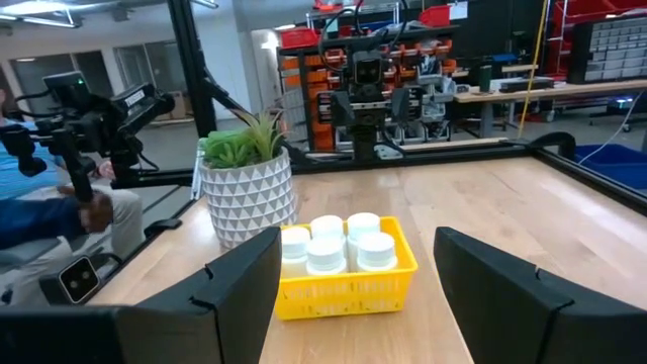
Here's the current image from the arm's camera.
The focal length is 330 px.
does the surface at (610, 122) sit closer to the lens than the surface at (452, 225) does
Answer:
No
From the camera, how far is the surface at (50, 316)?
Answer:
~3.5cm
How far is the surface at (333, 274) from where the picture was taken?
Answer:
~30.1cm
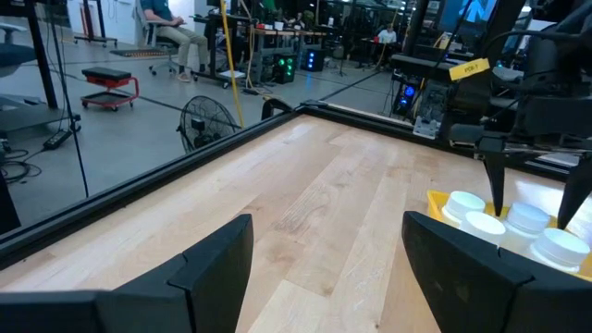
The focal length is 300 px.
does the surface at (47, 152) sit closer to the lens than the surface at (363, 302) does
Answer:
No
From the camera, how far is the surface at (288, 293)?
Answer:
~27.6cm
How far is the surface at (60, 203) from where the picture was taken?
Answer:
~148.2cm
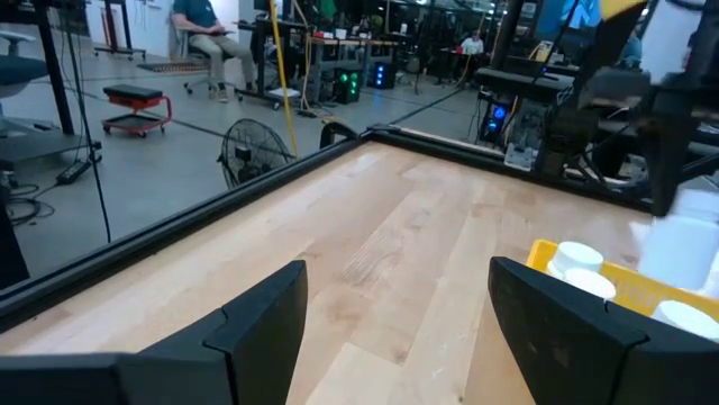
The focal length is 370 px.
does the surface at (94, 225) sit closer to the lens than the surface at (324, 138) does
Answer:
No
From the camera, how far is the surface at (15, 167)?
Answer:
~201.8cm
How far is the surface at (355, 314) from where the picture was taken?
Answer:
~32.0cm
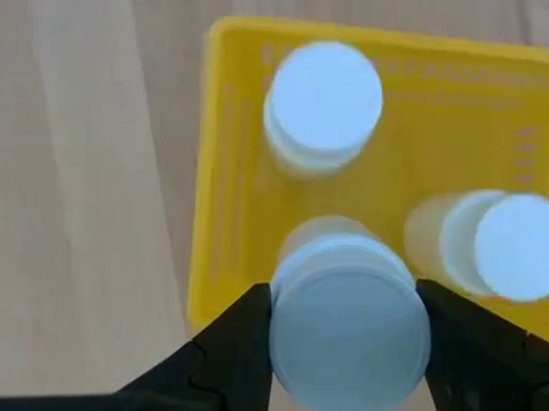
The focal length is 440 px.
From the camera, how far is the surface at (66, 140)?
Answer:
~21.0cm
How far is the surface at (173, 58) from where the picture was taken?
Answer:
~21.0cm
